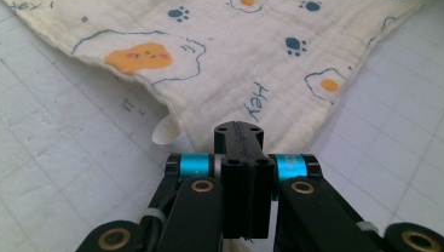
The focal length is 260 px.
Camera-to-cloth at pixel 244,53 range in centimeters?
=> Maybe 17.2 cm.
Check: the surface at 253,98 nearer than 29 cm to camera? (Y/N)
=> Y
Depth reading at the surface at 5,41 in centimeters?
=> About 15.9 cm.
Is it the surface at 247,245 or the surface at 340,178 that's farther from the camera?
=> The surface at 340,178 is more distant.
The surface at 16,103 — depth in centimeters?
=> Its depth is about 13.7 cm.
